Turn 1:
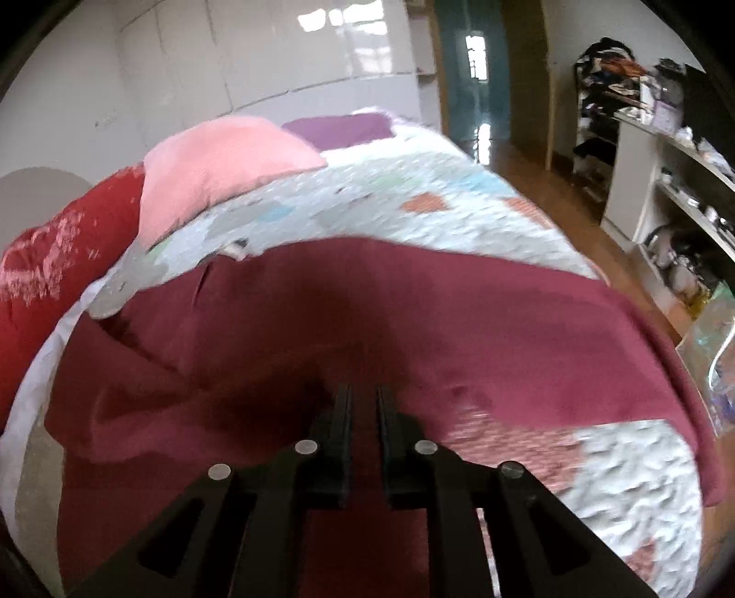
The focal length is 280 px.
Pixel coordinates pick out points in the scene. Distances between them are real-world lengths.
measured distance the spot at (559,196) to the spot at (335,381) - 1.944 metres
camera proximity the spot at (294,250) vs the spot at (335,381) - the spot at (335,381)
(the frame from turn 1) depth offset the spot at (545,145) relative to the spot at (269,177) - 1.084 metres
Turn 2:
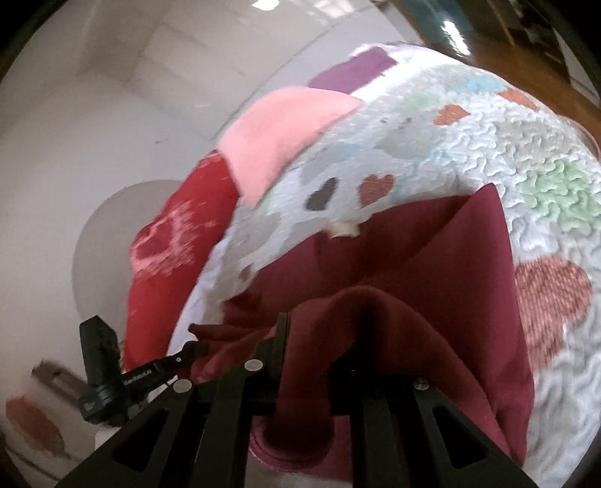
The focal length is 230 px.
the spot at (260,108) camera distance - 0.548 metres
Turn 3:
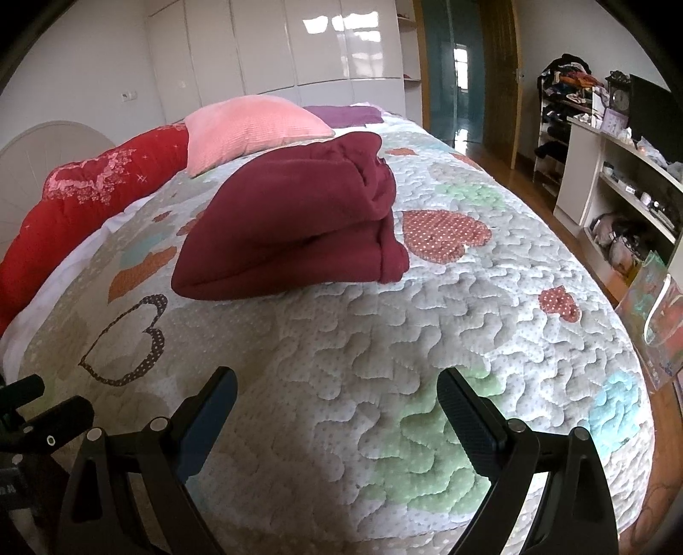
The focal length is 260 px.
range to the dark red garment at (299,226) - 0.150 metres
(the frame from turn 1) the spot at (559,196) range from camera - 1.364 metres
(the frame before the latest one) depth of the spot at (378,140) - 0.339 metres
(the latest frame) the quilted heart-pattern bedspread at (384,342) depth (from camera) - 0.158 metres
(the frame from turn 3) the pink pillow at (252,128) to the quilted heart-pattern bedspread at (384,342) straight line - 0.649 metres
